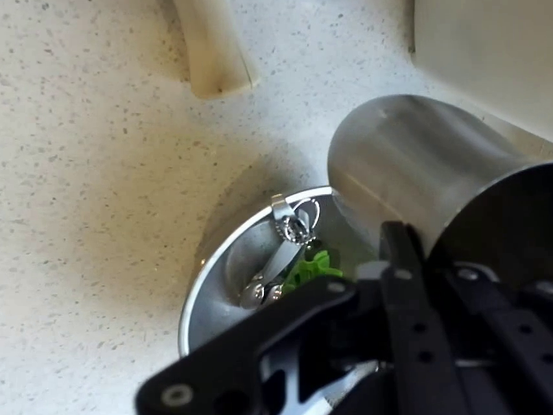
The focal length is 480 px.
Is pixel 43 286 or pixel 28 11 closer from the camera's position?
pixel 28 11

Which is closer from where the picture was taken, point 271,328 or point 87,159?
point 271,328

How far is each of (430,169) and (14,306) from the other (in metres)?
0.304

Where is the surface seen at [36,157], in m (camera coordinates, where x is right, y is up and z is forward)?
(-0.149, 0.032, 0.312)

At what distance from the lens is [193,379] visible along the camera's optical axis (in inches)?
3.55

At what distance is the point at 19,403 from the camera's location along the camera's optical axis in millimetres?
372

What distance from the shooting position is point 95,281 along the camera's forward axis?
0.360 metres

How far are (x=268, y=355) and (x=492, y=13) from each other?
291 millimetres

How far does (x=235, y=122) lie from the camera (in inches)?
14.09

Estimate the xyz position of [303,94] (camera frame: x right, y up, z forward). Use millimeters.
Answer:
(21, 89, 373)

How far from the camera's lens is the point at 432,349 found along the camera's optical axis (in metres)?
0.088

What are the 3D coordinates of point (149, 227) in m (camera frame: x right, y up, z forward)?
(-0.093, -0.015, 0.362)

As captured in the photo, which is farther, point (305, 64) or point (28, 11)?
point (305, 64)

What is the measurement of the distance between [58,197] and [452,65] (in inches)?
11.57

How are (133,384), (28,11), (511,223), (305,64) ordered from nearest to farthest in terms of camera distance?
(511,223) < (28,11) < (305,64) < (133,384)

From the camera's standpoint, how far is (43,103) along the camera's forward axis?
0.302m

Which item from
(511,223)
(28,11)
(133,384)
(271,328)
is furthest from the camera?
(133,384)

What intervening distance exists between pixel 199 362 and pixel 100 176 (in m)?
0.265

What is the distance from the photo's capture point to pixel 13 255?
12.96 inches

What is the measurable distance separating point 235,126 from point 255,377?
0.285 m

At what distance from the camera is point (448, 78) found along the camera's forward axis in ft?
1.191

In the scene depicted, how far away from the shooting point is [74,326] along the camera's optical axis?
36.7 centimetres

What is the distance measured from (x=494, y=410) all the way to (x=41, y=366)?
1.197ft
